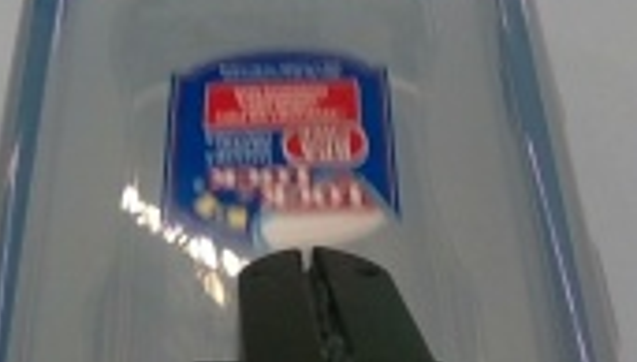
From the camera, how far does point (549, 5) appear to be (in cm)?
22.5

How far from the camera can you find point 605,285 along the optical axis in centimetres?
17.8

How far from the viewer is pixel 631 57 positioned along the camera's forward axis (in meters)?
0.215

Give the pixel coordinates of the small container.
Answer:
[288, 106]

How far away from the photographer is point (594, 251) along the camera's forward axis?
7.05 inches

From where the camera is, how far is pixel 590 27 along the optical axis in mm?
221
